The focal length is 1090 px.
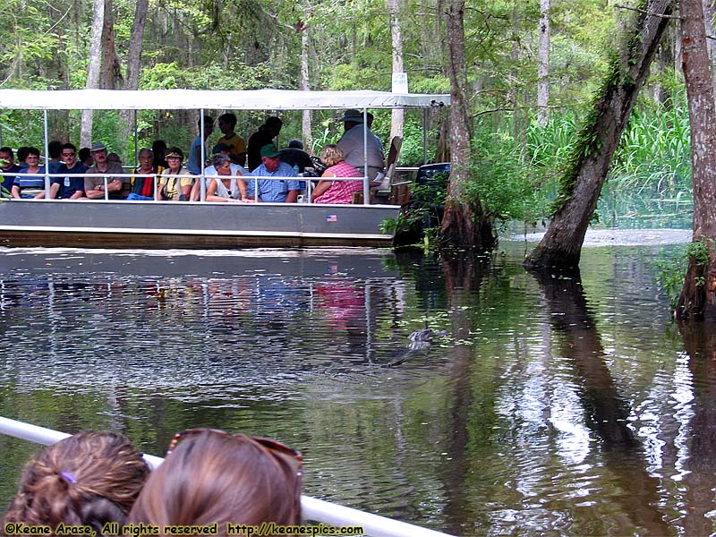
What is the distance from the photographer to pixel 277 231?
17.4 meters

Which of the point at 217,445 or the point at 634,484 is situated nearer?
the point at 217,445

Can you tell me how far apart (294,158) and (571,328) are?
27.5 feet

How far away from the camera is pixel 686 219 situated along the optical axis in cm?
2094

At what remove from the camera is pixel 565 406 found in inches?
291

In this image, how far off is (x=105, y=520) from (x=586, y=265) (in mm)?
13596

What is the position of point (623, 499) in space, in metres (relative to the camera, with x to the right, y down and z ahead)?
(1.34, 1.17, 5.48)

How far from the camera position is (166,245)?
714 inches

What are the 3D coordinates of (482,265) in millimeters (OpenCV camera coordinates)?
(1758, -44, 15281)

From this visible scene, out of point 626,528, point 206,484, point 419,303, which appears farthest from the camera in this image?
point 419,303

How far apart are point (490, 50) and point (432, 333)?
8.80 m

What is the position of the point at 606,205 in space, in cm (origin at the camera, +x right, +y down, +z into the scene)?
(566, -144, 2472)

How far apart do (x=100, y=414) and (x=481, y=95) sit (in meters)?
11.6

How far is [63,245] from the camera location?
18.4 meters

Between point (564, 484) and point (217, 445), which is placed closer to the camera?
point (217, 445)

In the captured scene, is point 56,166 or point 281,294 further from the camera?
point 56,166

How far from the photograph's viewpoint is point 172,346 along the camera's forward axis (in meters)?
9.62

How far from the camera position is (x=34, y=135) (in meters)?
26.7

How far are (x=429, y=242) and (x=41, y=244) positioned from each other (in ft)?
21.9

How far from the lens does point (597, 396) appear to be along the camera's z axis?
302 inches

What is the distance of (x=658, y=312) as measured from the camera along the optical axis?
11.1 meters

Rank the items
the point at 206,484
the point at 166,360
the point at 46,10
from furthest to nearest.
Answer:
the point at 46,10, the point at 166,360, the point at 206,484

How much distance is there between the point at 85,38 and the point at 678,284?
101ft
